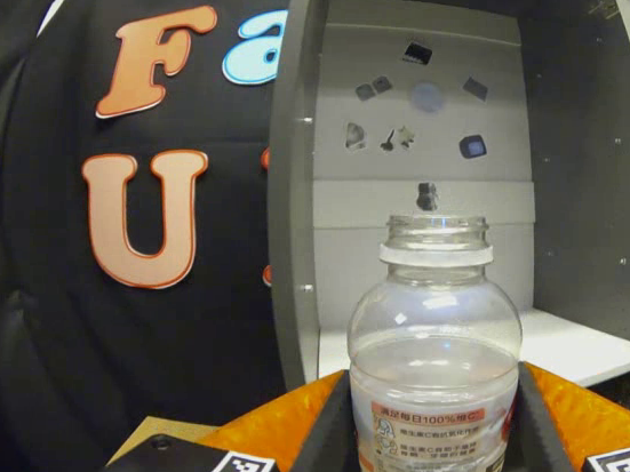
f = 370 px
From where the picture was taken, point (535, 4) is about 16.5 inches away.
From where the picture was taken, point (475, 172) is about 21.0 inches away.
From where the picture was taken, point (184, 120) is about 29.0 inches away.
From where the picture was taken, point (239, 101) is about 28.8 inches away.
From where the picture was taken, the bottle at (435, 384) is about 3.9 inches away.
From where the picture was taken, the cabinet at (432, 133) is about 21.1 inches away.
